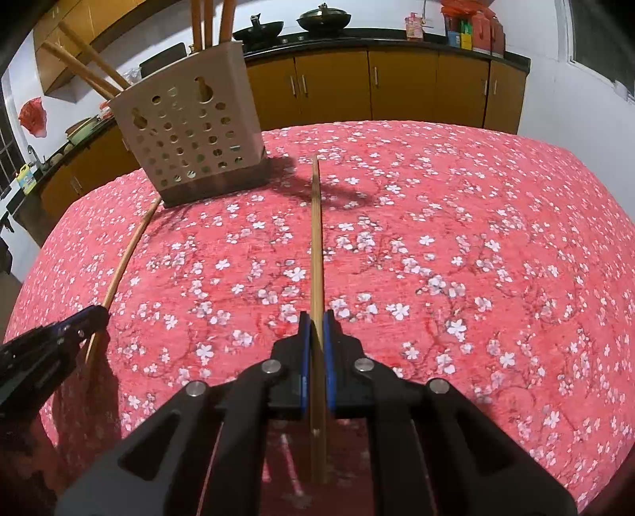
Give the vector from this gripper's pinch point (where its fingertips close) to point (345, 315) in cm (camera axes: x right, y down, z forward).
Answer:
(1.5, -0.5, 0.3)

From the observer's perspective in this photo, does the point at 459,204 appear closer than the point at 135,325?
No

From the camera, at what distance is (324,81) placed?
1.022m

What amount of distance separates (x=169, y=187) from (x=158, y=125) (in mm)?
74

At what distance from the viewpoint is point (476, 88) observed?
97.1 cm

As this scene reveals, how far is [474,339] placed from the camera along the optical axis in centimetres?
11.0

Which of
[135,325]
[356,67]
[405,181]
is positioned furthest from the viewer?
[356,67]

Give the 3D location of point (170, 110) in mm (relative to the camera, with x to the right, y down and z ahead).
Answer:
(-125, -127, 153)

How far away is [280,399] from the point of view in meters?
0.067

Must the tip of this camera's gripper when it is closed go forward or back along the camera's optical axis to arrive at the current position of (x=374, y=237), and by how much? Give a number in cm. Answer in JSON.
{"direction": "forward", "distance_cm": 3.7}

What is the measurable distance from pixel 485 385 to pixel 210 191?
0.900 ft

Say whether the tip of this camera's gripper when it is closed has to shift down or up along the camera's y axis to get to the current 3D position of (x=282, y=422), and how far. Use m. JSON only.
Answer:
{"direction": "down", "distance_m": 0.043}

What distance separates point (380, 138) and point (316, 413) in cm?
29.5

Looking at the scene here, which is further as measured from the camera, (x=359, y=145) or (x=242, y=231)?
(x=359, y=145)

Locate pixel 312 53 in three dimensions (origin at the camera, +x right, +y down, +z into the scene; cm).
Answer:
(-2.2, -102.2, 89.2)

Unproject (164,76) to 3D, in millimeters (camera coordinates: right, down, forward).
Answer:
(-122, -147, 125)

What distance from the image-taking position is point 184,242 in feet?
0.624

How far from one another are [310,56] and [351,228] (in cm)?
123.1

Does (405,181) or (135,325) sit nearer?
(135,325)

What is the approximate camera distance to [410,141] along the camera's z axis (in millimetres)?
263

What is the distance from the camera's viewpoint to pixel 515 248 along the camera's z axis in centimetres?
14.2

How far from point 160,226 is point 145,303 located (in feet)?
0.314

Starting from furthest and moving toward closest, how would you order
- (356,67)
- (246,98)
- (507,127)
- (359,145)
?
(507,127), (356,67), (359,145), (246,98)

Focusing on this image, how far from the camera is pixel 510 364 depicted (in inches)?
3.72

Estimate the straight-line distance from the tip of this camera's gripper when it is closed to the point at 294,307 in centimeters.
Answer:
1.9

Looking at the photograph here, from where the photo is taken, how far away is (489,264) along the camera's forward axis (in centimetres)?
13.7

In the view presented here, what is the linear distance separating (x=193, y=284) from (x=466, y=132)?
40.2 centimetres
